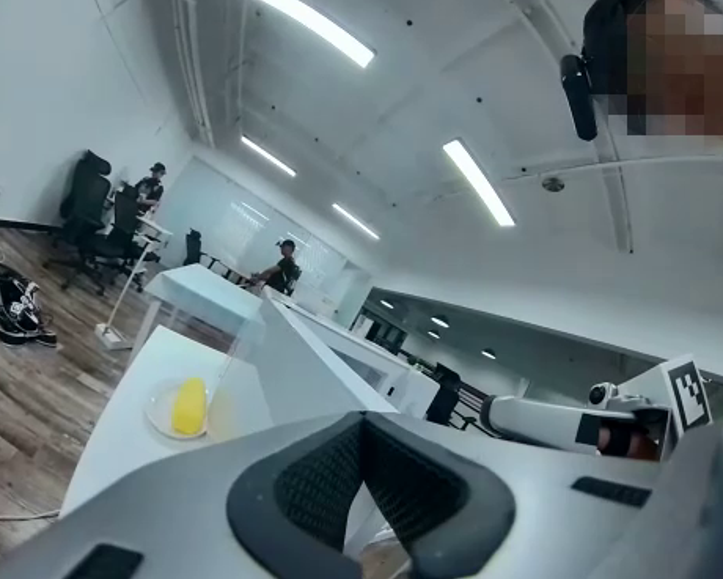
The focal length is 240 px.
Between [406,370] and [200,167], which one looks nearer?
[406,370]

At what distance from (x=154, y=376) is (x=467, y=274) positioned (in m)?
4.49

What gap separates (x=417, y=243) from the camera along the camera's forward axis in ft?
18.45

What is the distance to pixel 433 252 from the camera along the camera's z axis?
508.1 centimetres

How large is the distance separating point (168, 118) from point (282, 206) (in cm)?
299.3

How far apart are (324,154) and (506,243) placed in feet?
13.20

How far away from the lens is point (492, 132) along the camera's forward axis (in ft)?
7.87

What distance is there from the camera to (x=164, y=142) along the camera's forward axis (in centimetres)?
310.2

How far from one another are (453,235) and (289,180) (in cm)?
404.1

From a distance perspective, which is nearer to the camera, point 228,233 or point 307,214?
point 228,233

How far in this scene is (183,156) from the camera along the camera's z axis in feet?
13.19

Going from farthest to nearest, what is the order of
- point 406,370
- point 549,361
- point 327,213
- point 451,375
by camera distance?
point 327,213 → point 549,361 → point 451,375 → point 406,370

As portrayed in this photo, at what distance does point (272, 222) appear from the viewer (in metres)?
5.25

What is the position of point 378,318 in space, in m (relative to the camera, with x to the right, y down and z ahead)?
(0.439, 0.773, 6.237)

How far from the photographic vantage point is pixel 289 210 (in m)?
5.44

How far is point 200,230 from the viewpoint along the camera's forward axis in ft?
14.56

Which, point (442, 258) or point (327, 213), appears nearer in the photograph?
point (442, 258)

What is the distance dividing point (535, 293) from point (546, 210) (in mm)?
1208

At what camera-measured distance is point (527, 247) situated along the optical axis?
3.35 meters

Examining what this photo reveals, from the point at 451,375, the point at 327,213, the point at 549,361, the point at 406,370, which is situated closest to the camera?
the point at 406,370

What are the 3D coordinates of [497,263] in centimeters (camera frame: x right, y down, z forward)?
(231.2, -45.2, 370.6)

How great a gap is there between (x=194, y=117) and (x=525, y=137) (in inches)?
219.10

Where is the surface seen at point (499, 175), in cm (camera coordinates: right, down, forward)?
(195.7, -164.0, 293.5)
